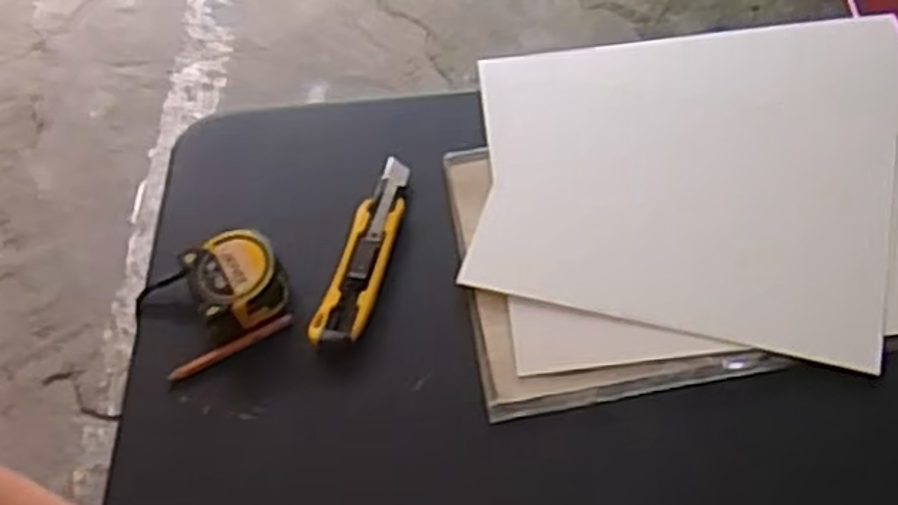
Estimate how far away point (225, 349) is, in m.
0.653
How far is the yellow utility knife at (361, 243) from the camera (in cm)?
69.0
